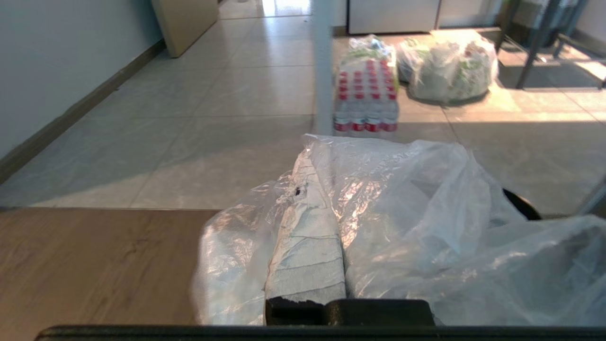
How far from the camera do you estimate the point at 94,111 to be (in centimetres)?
163.4

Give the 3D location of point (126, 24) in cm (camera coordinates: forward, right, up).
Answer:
(194.4, -112.6, 94.0)

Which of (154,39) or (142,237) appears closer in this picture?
(142,237)

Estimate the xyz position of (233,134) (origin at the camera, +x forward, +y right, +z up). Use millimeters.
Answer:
(1371, -311, 169)

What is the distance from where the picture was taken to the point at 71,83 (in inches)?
60.41

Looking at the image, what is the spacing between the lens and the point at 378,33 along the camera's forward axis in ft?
7.515

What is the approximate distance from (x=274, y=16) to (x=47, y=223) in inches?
99.97

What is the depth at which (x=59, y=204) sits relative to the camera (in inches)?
42.89

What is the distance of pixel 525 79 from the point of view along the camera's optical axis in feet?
5.011

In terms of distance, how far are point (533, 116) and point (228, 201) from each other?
1375mm

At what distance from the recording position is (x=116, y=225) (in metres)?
0.998

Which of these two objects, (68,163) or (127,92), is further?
(127,92)

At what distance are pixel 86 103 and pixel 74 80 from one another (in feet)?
0.404

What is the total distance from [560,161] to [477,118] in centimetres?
35.8

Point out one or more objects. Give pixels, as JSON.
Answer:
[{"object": "trash bag", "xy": [416, 203]}]

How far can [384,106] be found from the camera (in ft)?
3.784

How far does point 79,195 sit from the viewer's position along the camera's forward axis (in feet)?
3.672

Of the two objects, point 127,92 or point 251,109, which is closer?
point 251,109
